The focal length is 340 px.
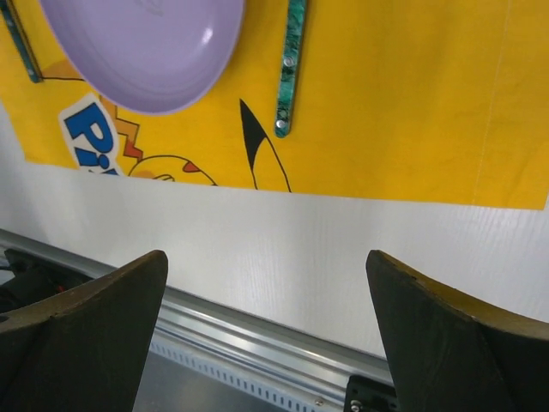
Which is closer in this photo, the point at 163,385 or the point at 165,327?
the point at 165,327

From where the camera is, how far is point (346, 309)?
0.331 metres

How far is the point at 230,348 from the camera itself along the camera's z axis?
1.463 feet

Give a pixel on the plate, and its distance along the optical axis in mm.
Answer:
(146, 52), 285 mm

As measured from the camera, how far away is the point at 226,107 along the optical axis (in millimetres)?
281

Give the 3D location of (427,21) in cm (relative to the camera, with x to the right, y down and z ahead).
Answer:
(9.1, -11.2, 19.8)

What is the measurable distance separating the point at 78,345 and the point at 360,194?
0.738 feet

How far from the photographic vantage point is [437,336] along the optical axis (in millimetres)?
87

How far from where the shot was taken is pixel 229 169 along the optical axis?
0.310m

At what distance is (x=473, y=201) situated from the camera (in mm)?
235

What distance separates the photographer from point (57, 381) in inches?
2.87

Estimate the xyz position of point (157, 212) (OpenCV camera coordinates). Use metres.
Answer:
(-0.133, 0.004, 0.381)

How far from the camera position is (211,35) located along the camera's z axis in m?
0.252

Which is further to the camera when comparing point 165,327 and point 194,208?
point 165,327

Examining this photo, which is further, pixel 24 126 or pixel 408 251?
pixel 24 126

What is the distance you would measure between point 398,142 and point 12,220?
0.598 metres

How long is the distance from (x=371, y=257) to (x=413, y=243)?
0.141 m
